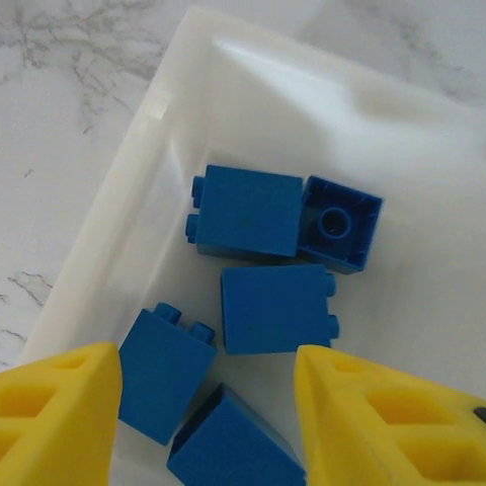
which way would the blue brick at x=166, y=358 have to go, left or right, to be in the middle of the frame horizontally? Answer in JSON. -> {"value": "right"}
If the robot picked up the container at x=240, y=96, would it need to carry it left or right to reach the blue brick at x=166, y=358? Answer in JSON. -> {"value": "left"}
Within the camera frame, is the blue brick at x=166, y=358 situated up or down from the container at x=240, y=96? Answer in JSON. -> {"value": "down"}
